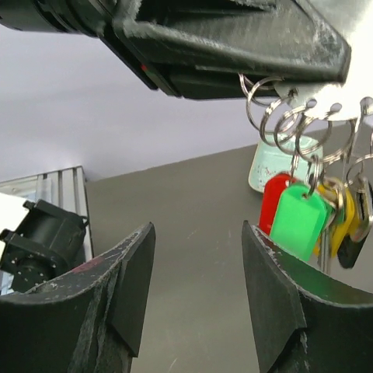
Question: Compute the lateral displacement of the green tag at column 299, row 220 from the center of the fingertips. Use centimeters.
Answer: 4 cm to the right, more or less.

